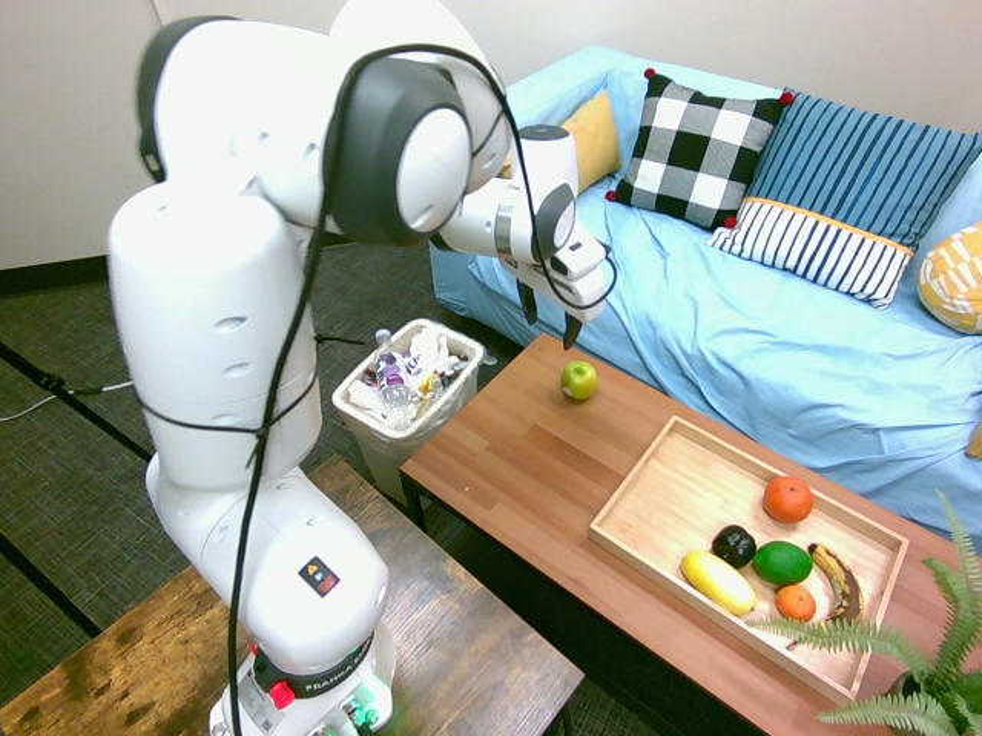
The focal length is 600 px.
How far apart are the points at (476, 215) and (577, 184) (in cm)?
15.4
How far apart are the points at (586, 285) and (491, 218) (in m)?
0.182
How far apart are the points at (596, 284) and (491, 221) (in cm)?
19.4
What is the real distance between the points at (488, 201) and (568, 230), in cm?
11.0
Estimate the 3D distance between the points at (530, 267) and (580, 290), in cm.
12.2
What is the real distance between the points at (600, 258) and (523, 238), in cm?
15.6
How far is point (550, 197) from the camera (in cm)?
71.9
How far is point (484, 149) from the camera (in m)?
0.508
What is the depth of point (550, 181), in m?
0.732
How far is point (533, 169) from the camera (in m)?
0.732
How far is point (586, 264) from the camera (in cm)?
82.1
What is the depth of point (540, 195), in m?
0.717
